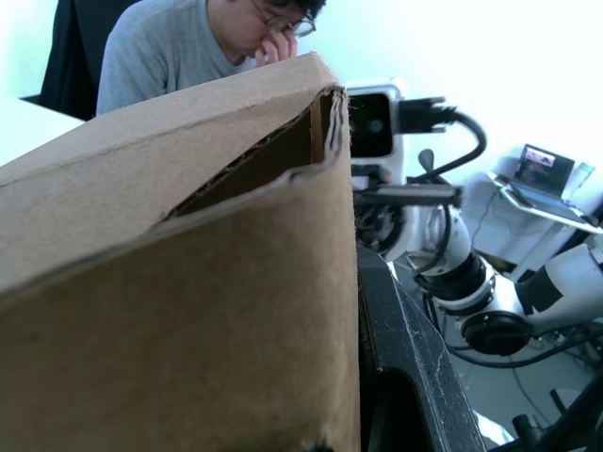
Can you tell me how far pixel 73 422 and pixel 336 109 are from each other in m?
0.061

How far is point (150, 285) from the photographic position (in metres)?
0.049

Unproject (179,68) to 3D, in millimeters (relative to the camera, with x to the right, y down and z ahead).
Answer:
(-267, -341, 802)

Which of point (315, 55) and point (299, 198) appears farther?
point (315, 55)

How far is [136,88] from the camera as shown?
80.9cm

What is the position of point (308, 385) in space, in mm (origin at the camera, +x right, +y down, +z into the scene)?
(1, 23, 54)

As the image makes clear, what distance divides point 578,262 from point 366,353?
38.2cm

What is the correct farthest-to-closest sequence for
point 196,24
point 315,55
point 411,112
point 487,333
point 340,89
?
point 196,24
point 487,333
point 411,112
point 315,55
point 340,89

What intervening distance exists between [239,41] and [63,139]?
2.473 feet

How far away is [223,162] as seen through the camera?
0.062 metres

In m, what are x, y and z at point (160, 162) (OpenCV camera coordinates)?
(-0.026, -0.012, 0.068)

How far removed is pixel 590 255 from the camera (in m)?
0.344

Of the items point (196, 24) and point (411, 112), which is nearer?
point (411, 112)

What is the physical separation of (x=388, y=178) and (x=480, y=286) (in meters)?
0.203

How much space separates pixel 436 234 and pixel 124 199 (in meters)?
0.287

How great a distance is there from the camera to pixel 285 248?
51mm

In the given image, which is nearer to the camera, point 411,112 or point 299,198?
point 299,198

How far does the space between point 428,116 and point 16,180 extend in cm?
19.6

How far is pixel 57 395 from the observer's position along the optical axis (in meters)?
0.048

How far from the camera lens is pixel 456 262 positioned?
34.0 cm

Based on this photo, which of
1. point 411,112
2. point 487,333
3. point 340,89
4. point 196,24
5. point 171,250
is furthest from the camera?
point 196,24

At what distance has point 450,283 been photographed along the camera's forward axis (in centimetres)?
35.2

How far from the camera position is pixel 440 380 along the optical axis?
0.061m
